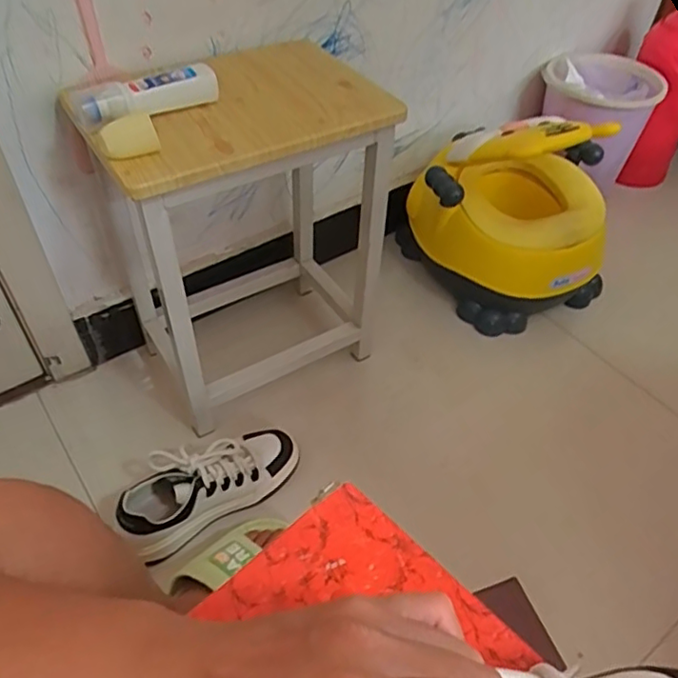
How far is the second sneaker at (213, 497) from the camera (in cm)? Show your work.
Opposite edges: (120, 533), (286, 432)
Real span across the view ≈ 25.3 cm
Apparent span = √((286 - 120)² + (533 - 432)²) = 194 px
Focal length ≈ 600 px
Depth = focal length · real span / apparent span = 600 · 25.3 / 194 = 78.2 cm
